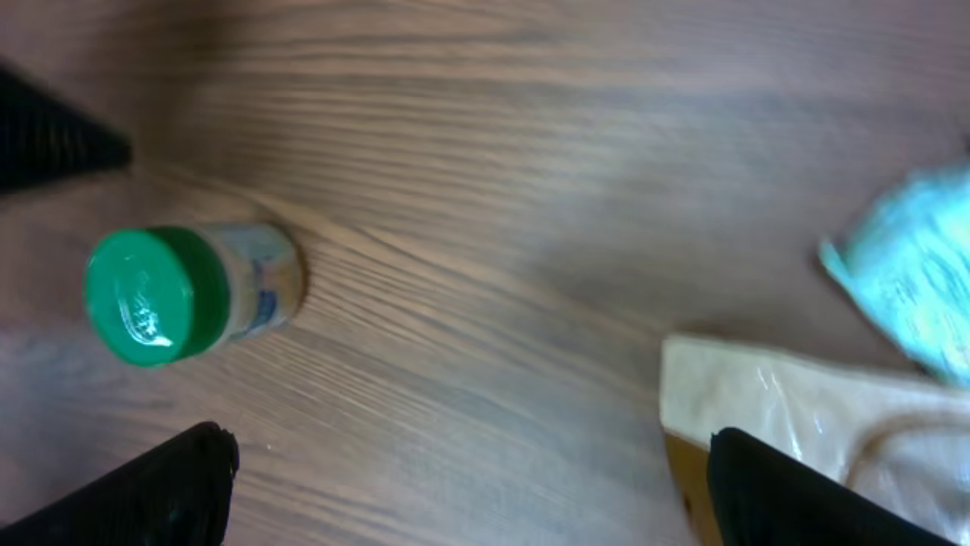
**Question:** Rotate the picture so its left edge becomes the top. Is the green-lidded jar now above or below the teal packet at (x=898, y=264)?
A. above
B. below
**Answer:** A

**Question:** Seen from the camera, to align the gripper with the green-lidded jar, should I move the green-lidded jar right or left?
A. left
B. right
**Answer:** B

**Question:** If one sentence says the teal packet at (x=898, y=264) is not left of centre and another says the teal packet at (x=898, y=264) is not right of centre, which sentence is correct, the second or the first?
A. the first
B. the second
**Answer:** A

